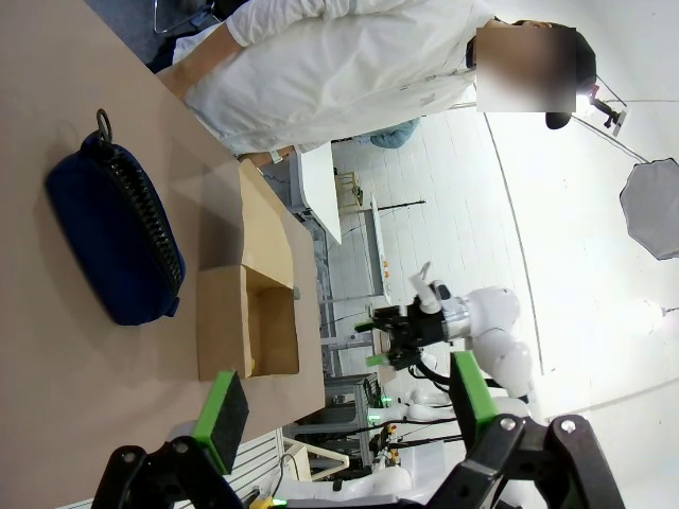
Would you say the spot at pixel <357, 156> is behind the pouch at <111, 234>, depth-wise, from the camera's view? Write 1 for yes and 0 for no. 1
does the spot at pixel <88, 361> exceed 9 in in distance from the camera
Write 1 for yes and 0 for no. 1
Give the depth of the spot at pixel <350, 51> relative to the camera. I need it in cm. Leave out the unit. 64.7
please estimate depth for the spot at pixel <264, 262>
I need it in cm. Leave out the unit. 68.1
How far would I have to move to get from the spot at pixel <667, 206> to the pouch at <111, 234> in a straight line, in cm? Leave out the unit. 164.2
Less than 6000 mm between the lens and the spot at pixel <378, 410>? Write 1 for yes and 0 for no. 1
